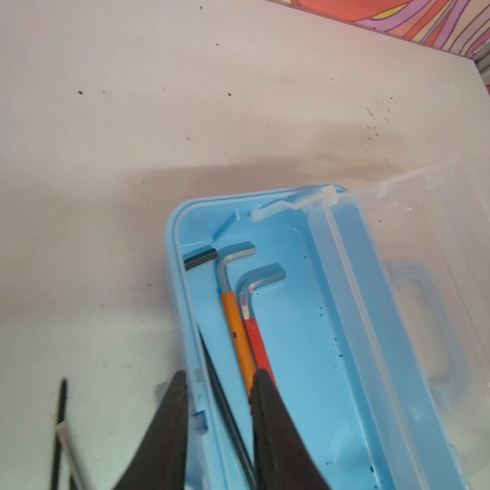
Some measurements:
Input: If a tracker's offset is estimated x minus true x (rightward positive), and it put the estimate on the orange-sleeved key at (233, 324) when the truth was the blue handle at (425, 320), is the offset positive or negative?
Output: negative
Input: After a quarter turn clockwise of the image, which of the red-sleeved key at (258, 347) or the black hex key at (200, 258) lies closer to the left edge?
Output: the red-sleeved key
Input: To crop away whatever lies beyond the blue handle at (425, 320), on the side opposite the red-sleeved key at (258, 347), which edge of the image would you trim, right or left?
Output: right
